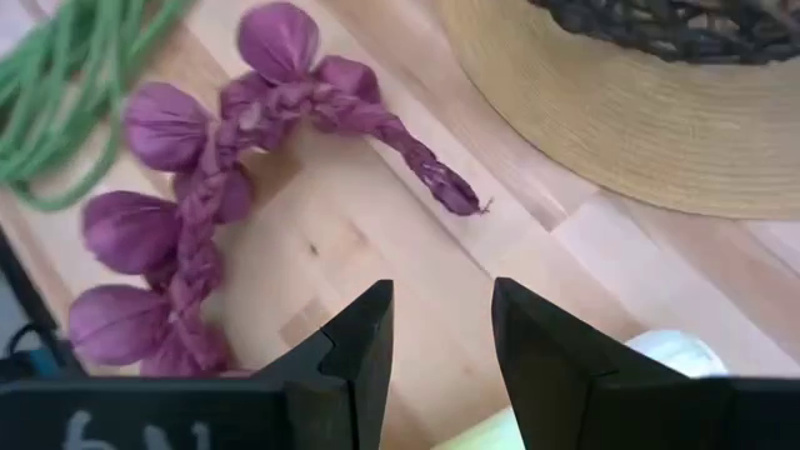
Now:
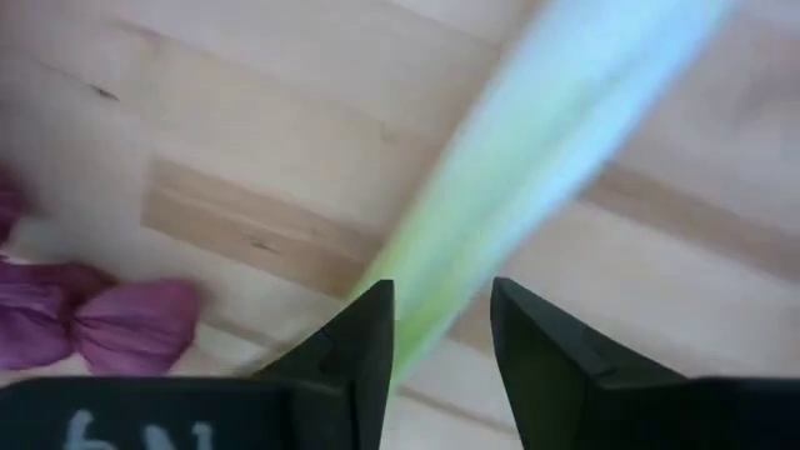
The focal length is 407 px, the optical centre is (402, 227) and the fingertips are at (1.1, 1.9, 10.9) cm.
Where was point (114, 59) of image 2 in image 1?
[333, 236]
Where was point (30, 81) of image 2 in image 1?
[285, 231]
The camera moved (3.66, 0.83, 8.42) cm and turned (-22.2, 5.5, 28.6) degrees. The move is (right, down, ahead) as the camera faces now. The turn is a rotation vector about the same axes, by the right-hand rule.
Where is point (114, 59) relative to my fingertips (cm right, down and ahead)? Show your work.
In image 1: (333, 236)
Lens distortion: small
Without the rotation = (333, 236) rotated by (22.2, -5.5, -28.6) degrees = (262, 123)
Shift in x = 262 - 114 = 148 px
Pixels from centre = 262 - 402 = -140 px
Depth = (focal length * move right - pixels from centre * move ahead) / shift = (407 * 3.66 - (-140) * 8.42) / 148 = (1489.62 - (-1178.8)) / 148 = 2668.42 / 148 = 18.0 cm
Right of the camera ≈ -13.0 cm
Down from the camera ≈ -7.5 cm
From the fingertips = (right, down, depth) - fingertips = (-13.0, -7.5, 18.0) - (1.1, 1.9, 10.9) = (-14.1, -9.4, 7.1) cm
If I closed now, would that point be between the fingertips? no
